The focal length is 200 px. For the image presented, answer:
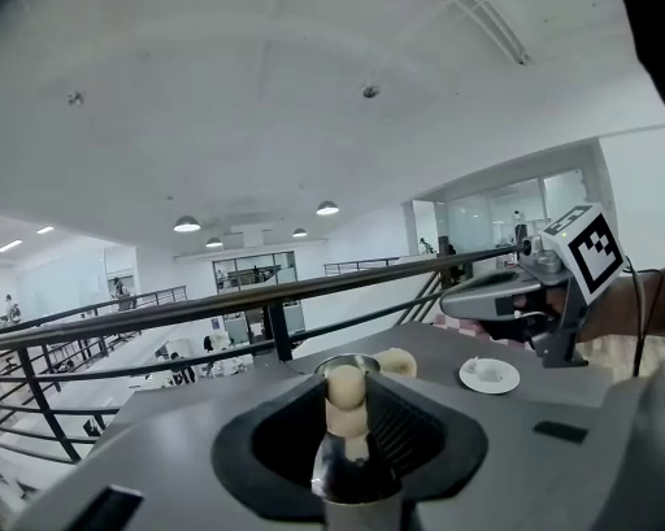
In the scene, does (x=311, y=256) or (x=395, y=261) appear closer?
(x=395, y=261)

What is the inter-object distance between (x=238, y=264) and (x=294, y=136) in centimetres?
472.8

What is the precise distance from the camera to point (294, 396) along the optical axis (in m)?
0.07

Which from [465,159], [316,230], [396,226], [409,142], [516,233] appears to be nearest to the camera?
[516,233]

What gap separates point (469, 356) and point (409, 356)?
0.37 m

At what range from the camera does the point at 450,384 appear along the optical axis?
397 millimetres

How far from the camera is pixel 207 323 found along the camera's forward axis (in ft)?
21.12

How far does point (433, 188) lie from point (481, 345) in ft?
11.23

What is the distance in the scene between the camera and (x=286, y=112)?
8.826ft

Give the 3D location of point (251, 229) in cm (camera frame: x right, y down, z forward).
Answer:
(-268.5, -121.3, 620.3)

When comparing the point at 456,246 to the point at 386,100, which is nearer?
the point at 386,100

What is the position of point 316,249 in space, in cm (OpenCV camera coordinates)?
(-61.5, -59.1, 736.5)

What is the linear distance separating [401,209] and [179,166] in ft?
15.63

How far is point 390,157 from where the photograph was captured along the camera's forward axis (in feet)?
12.30

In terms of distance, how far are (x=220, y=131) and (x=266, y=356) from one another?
6.32 m

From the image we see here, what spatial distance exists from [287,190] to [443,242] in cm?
425.8

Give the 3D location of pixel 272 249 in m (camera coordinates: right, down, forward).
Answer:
(-2.157, -0.563, 6.844)

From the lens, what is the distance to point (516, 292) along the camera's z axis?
140 millimetres

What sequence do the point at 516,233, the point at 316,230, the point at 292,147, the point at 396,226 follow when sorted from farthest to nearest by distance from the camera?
the point at 316,230 → the point at 396,226 → the point at 292,147 → the point at 516,233

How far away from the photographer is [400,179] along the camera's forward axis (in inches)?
146.17

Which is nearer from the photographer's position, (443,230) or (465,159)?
(465,159)

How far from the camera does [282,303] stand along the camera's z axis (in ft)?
2.54

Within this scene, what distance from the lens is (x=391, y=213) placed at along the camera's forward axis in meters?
4.51
